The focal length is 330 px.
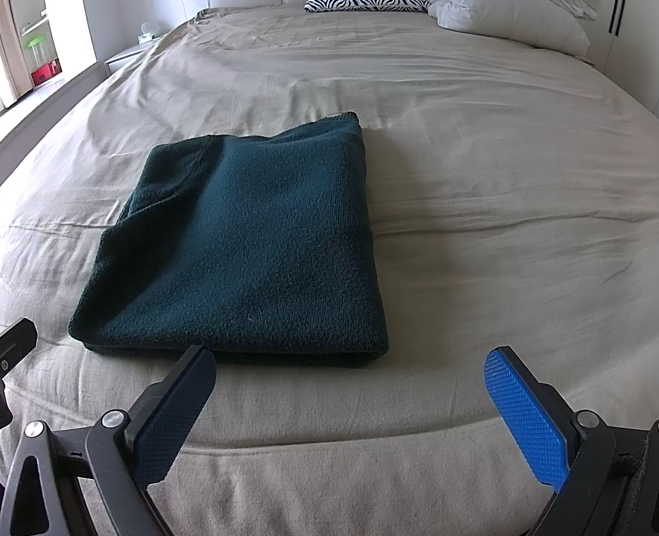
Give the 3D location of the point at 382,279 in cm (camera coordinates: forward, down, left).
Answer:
(26.1, 1.0, -4.2)

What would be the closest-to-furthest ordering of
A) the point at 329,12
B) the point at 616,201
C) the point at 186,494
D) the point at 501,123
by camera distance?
the point at 186,494, the point at 616,201, the point at 501,123, the point at 329,12

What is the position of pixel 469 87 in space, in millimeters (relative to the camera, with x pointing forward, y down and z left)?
(513, -338, -258)

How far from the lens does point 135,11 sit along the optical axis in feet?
4.486

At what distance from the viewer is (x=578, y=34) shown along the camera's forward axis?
74.5 centimetres

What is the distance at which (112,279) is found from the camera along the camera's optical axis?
0.222 metres

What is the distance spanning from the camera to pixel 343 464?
0.176 meters

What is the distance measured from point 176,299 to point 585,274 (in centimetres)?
36.2

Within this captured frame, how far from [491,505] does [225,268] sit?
0.248 m

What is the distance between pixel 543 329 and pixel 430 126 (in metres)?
0.319

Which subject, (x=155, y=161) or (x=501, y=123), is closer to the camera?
(x=155, y=161)

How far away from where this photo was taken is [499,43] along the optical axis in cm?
78.7

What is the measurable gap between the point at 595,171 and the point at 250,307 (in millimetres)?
491

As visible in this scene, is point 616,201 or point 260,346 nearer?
point 260,346

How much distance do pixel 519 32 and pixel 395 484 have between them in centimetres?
130.3

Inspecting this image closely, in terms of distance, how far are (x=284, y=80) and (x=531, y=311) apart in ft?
1.788

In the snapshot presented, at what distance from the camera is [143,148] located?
41.1 cm

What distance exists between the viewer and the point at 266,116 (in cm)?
44.1

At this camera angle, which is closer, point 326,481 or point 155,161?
point 326,481

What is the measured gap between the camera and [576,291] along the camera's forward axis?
0.242m

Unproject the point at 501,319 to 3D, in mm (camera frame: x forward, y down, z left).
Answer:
(233, 42, -134)

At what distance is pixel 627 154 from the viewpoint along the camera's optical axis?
0.386 metres

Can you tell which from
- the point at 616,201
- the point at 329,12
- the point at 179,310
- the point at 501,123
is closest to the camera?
the point at 179,310
